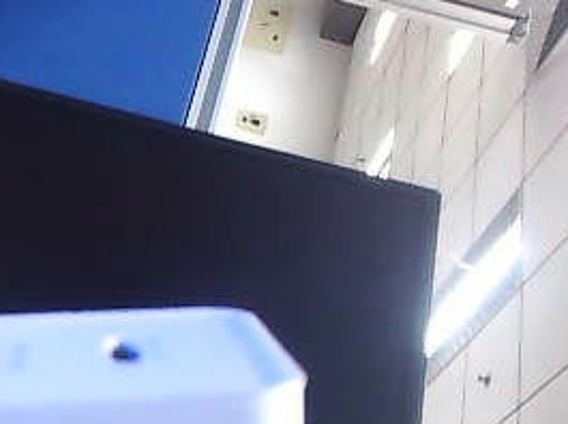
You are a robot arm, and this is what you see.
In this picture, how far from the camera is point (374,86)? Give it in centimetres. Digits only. 532.5
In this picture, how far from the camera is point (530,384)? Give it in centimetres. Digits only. 383.4
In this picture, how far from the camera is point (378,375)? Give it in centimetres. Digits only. 36.4
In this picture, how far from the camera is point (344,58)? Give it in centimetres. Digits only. 528.6
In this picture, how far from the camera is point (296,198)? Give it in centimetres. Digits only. 39.9
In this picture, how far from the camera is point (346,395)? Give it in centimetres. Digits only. 35.7
